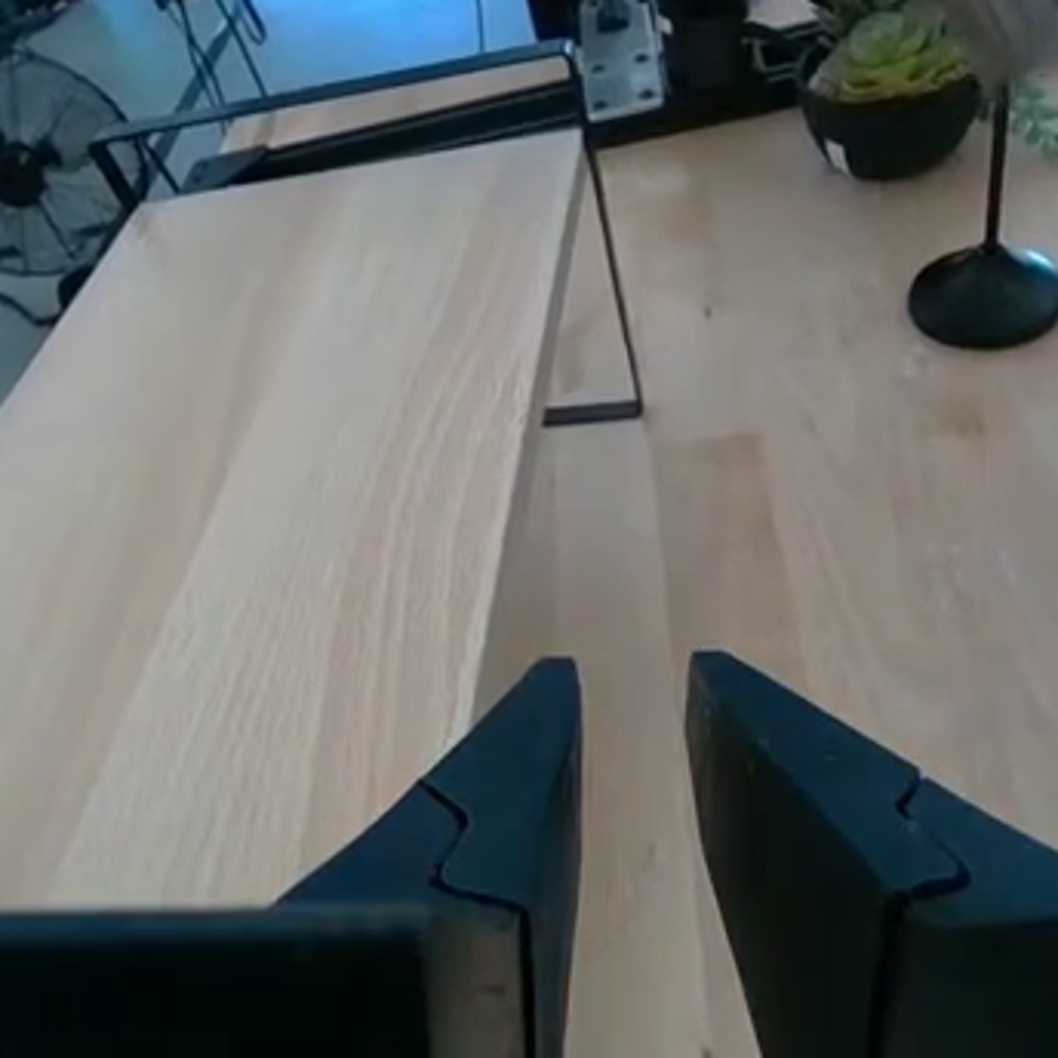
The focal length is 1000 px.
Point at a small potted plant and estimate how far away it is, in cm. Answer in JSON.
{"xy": [887, 87], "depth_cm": 51.0}
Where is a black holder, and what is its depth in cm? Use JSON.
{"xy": [991, 293], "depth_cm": 45.9}
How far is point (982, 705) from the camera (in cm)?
34.5
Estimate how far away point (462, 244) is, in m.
0.343
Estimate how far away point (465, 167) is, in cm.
37.8
